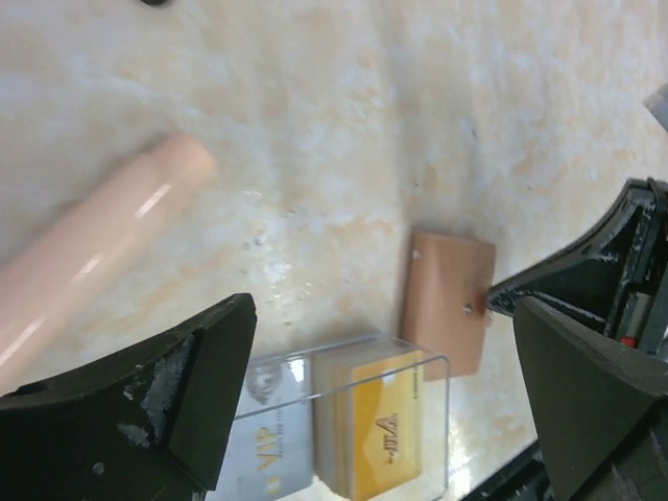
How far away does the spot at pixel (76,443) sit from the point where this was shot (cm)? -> About 6.9cm.
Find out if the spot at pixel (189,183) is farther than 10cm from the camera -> Yes.
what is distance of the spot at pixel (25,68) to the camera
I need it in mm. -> About 209mm.
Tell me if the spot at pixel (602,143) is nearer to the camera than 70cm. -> Yes.
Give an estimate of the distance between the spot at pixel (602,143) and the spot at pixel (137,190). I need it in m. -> About 0.436m.
